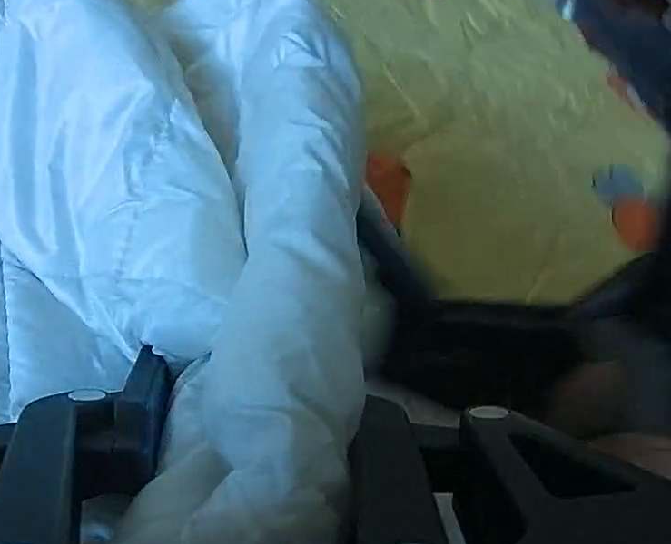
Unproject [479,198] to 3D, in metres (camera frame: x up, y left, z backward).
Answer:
(0.049, -0.101, -0.465)

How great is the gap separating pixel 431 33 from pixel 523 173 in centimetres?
18.2

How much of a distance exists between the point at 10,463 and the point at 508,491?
60 mm

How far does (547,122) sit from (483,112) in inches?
2.88

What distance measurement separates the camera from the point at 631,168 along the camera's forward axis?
1.919 ft

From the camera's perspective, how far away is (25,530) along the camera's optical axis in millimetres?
63

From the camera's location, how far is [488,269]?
1.390ft

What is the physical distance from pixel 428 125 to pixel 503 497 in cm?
44.2

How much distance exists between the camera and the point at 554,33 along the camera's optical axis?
2.336 ft

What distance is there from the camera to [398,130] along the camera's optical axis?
1.577 ft

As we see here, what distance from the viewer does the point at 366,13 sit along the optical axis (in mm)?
581

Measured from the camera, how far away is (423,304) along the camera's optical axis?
204 mm

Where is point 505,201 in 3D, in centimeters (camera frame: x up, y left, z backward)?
(4.8, -12.2, -47.5)

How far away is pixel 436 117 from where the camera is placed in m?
0.508

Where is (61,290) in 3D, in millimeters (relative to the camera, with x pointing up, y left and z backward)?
(-5, 62, -146)

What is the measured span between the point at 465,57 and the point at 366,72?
0.132m

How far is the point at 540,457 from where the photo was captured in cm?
9.0
